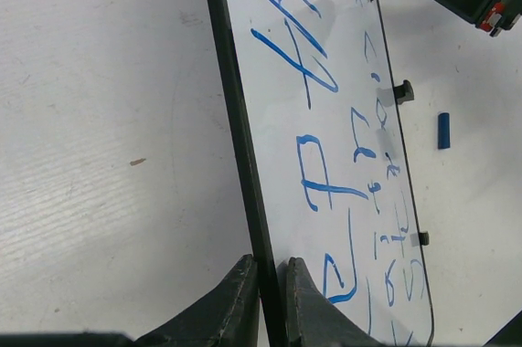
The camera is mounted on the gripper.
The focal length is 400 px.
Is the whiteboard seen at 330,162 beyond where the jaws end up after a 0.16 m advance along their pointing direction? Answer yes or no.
No.
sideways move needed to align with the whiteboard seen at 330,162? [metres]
Right by 0.03 m.
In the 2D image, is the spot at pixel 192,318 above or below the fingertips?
Below.
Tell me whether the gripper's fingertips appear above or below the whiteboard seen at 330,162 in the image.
Below.
